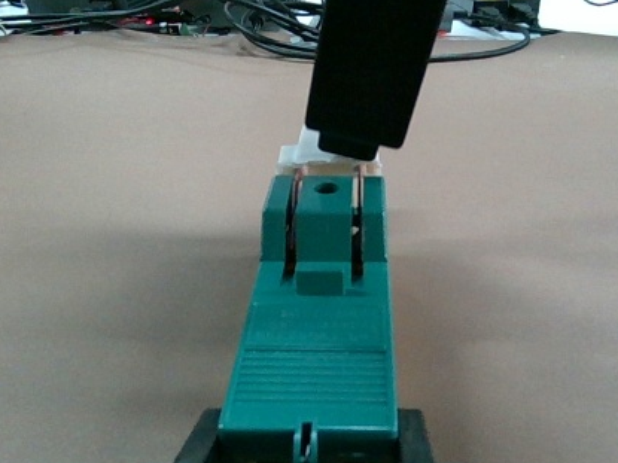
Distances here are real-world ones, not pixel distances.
**How distant is the spot at pixel (118, 326) from the spot at pixel (432, 244)?**
13.4 cm

**Report the point-to-point distance between the spot at pixel (407, 386) and the spot at pixel (313, 188).**
7.4 cm

**Which is at a greater distance from the camera, the spot at pixel (407, 386) or the spot at pixel (118, 326)?**
the spot at pixel (118, 326)

